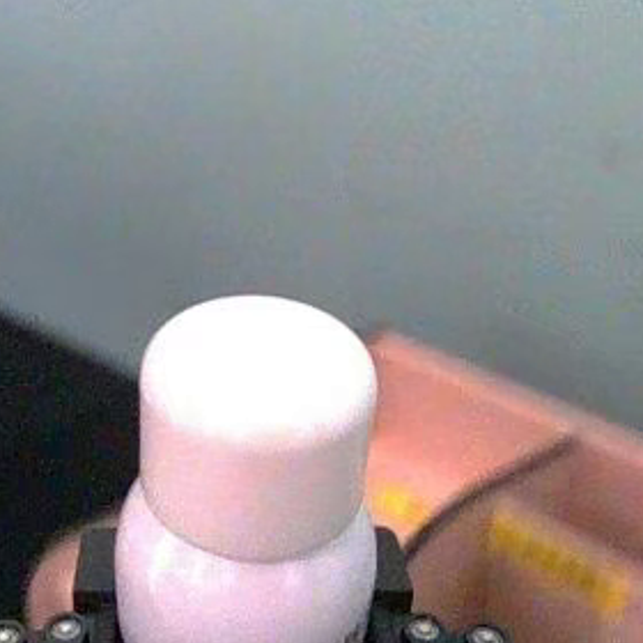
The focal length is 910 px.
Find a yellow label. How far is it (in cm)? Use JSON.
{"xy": [602, 586], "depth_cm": 27.7}
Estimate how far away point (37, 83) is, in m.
0.72
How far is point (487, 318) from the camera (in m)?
0.46
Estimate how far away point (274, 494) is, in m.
0.12
